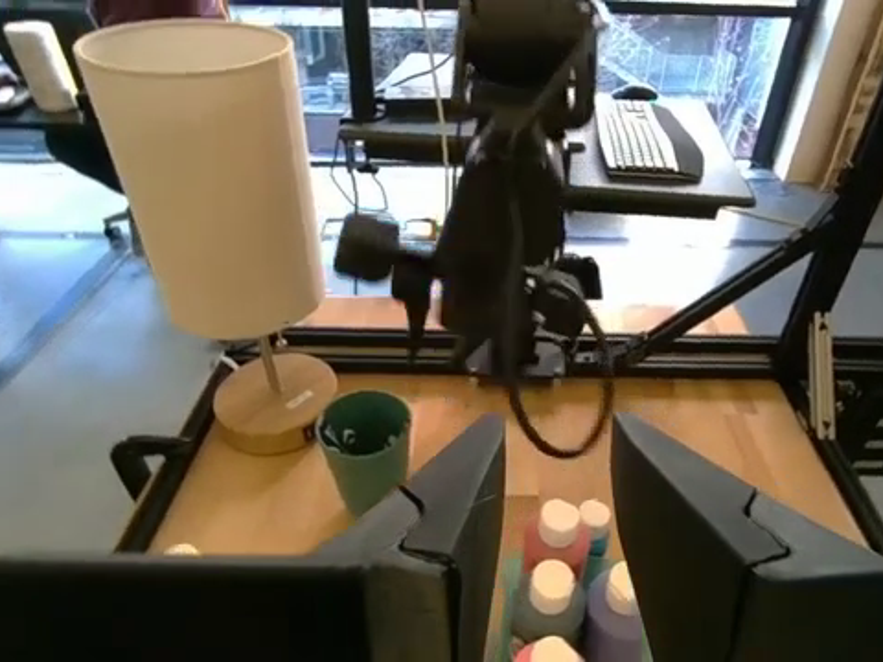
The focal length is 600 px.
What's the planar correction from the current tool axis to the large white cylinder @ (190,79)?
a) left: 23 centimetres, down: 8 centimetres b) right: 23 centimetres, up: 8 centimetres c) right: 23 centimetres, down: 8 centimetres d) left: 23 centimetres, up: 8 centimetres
d
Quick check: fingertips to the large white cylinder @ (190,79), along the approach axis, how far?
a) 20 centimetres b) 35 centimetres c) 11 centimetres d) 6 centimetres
b
